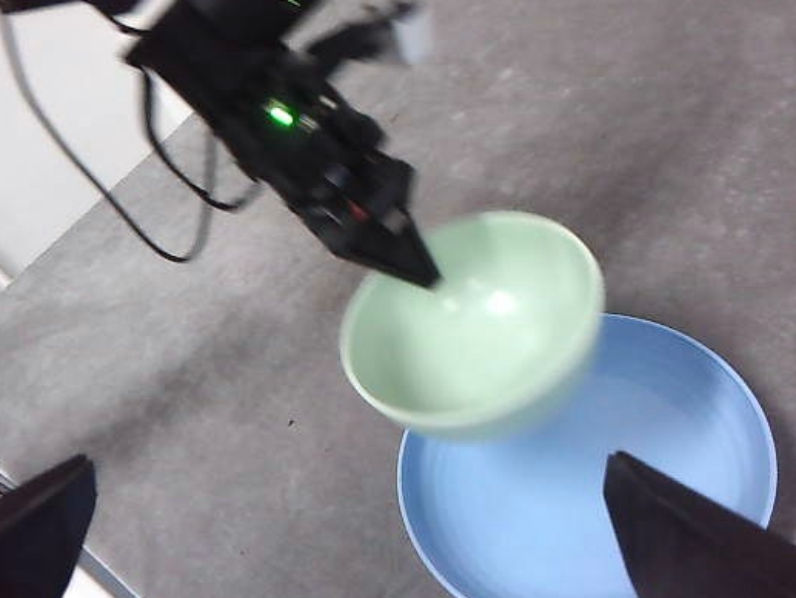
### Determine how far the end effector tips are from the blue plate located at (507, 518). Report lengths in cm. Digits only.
29.7

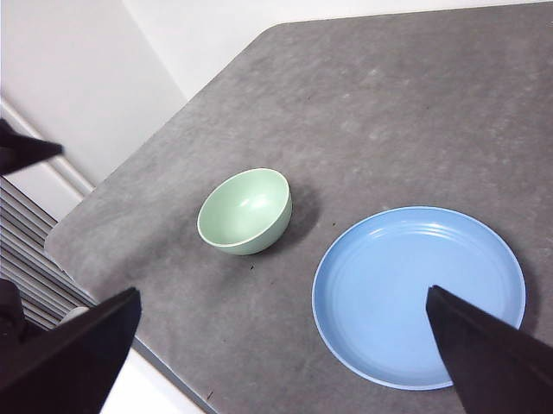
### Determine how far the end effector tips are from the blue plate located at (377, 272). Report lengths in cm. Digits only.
32.4

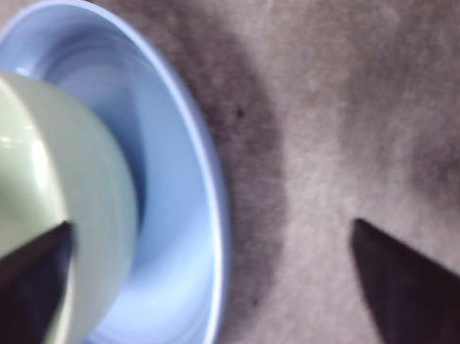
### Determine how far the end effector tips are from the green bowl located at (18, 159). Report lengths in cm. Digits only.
16.4

